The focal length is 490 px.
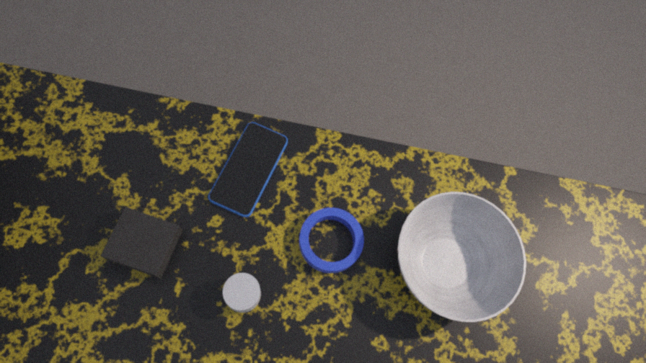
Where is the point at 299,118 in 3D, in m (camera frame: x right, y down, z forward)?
(-0.087, -0.235, 1.839)

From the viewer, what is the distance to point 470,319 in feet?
2.36

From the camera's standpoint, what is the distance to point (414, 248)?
81.1cm

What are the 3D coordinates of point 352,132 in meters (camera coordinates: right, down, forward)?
(0.109, -0.182, 1.841)

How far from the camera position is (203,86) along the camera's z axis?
6.049 feet

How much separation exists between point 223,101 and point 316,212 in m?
1.14

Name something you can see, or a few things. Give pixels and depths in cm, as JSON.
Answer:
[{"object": "bowl", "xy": [461, 257], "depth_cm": 82.3}, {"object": "box", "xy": [142, 242], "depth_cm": 74.9}, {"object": "cylinder", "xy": [241, 292], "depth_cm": 73.2}]

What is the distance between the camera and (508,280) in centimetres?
77.0

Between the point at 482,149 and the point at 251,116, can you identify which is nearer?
the point at 251,116

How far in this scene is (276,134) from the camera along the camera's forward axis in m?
0.86

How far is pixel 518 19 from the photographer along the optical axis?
2.10 meters

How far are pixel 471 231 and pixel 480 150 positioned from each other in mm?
1119

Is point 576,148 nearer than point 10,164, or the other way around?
point 10,164

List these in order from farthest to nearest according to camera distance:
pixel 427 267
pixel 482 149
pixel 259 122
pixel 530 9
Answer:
pixel 530 9 > pixel 482 149 > pixel 259 122 > pixel 427 267

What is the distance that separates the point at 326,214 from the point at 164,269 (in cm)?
26.8

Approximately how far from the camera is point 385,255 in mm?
815

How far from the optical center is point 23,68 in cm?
86.2

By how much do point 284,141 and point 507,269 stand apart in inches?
16.60
